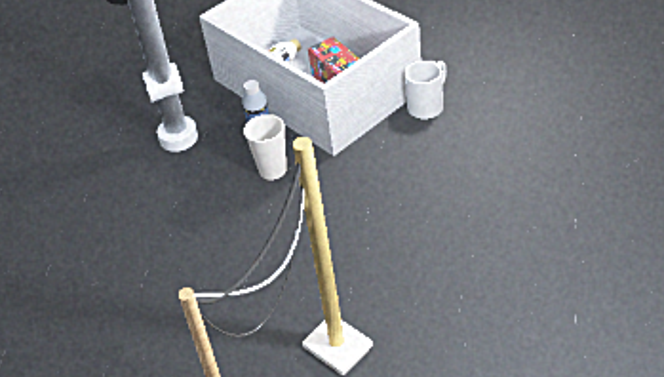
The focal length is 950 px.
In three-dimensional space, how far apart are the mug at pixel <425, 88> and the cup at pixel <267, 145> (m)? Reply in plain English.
From the mug at pixel <425, 88> to the cup at pixel <267, 145> it is 0.34 m.

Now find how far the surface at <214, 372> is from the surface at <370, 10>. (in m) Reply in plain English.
Measured in 3D, the distance from the surface at <370, 10> to the surface at <214, 372> is 0.91 m.

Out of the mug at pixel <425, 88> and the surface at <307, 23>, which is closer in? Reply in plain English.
Between the mug at pixel <425, 88> and the surface at <307, 23>, the one closer to the camera is the mug at pixel <425, 88>.

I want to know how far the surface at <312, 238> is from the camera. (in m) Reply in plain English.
The depth of the surface at <312, 238> is 1.36 m.

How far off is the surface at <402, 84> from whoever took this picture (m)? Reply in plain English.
The depth of the surface at <402, 84> is 1.92 m.

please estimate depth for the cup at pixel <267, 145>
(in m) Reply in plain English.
Looking through the camera, the cup at pixel <267, 145> is about 1.77 m away.

